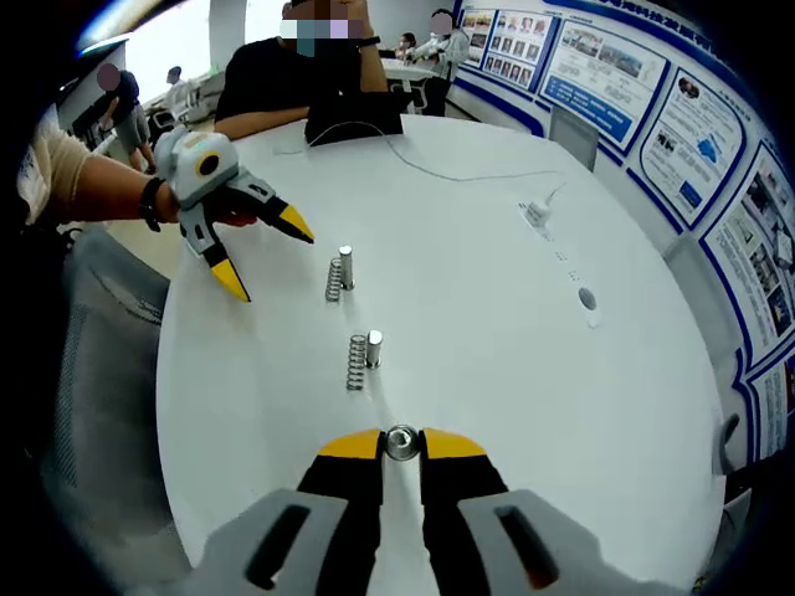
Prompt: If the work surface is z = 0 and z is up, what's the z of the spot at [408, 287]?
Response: 0.0 centimeters.

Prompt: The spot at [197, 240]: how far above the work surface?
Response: 8.3 centimeters.

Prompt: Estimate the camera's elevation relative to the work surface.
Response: 24.1 centimeters.

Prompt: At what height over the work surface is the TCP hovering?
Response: 10.3 centimeters.

